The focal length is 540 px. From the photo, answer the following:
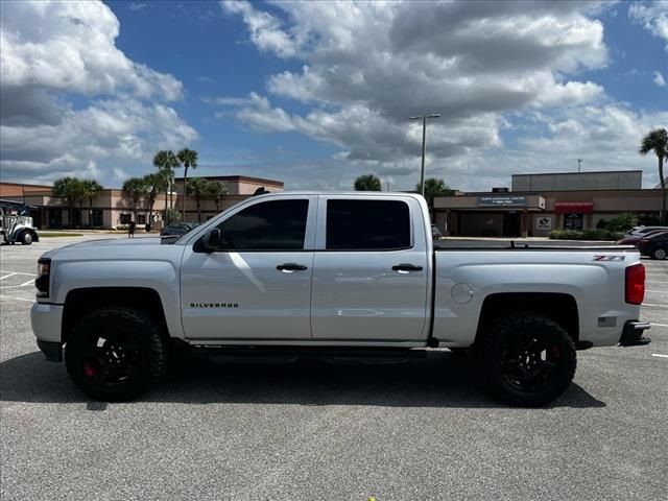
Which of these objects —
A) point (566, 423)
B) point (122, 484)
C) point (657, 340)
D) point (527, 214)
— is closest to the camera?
point (122, 484)

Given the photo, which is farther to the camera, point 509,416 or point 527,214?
point 527,214

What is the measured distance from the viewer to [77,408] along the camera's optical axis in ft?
15.4

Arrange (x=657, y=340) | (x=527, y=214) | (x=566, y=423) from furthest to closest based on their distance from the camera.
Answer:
(x=527, y=214) > (x=657, y=340) > (x=566, y=423)

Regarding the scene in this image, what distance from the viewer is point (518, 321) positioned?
4727mm

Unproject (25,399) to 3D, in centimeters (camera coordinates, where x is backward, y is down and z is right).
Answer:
(-491, 135, -279)

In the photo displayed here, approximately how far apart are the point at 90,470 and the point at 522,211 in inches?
2330

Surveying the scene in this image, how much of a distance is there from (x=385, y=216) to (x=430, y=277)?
27.1 inches

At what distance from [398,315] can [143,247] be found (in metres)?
2.36

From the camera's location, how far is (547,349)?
475 centimetres

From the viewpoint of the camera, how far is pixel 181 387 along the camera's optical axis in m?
5.24

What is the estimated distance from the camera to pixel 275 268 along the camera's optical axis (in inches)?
186

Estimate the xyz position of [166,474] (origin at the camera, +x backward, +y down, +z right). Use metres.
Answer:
(-3.52, 1.45, -1.09)

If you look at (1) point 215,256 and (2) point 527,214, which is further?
(2) point 527,214

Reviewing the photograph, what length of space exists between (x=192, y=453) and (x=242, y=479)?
56 centimetres

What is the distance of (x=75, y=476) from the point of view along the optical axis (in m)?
3.48

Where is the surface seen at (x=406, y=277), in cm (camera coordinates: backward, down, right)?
(-469, 23, 63)

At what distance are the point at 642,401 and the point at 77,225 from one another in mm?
79703

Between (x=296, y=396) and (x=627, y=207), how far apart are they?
60.6 metres

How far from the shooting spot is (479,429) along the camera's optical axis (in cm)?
429

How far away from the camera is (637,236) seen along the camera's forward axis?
27.3 meters

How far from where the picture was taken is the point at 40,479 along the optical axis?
3.43 m
